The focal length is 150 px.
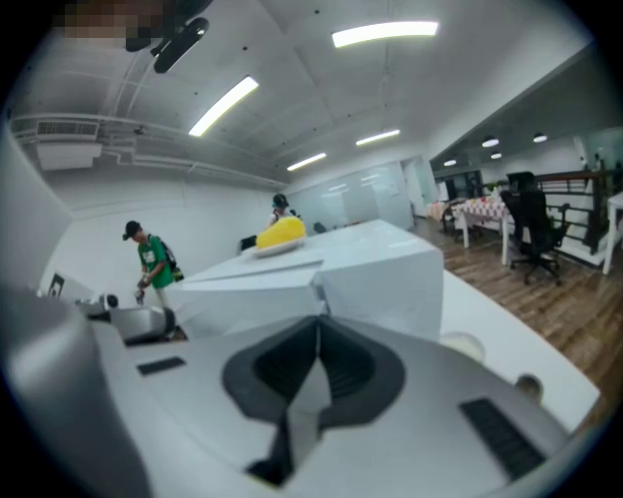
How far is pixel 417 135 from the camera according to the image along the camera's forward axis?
11.401 ft

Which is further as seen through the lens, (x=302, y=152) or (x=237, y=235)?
(x=302, y=152)

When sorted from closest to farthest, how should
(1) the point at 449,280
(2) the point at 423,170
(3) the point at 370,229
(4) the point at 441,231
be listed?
(3) the point at 370,229 < (1) the point at 449,280 < (4) the point at 441,231 < (2) the point at 423,170

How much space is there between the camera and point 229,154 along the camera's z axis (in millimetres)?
3393

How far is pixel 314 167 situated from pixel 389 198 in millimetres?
2952

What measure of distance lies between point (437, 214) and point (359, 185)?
9.008ft

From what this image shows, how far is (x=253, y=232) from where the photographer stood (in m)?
4.184

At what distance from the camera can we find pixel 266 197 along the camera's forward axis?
502.8 cm

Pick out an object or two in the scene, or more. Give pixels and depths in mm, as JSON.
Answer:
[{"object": "microwave", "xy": [372, 281], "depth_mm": 108}]

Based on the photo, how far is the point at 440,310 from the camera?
9.6 centimetres

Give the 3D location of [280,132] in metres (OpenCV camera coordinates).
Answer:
(-0.916, -3.270, 3.524)

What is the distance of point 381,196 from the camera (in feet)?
14.807

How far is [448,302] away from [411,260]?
0.375m

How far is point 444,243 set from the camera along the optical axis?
236.5 cm

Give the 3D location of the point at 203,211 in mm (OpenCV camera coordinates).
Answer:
(-2393, -813, 2865)

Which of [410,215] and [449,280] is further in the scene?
[410,215]

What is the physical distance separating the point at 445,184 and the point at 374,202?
8.184 ft

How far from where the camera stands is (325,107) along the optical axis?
285.1 cm
